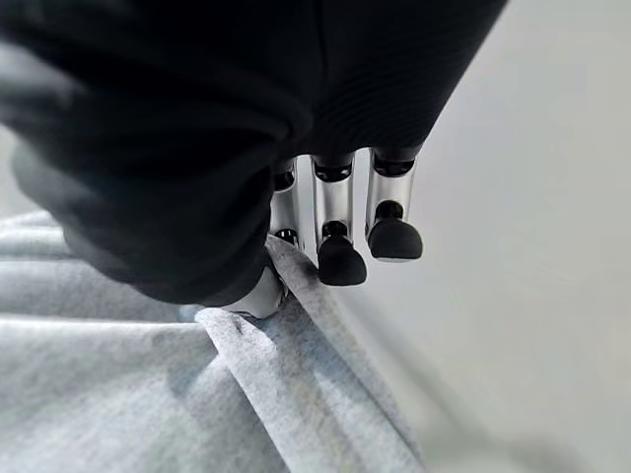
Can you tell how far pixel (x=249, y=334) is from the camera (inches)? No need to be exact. ~4in
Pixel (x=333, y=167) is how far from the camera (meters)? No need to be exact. ~0.12m
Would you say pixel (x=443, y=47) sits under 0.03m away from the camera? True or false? False
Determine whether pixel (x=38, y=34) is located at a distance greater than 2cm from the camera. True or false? True
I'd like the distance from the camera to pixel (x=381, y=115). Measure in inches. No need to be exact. ~3in
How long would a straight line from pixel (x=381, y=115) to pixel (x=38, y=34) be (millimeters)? ~70mm
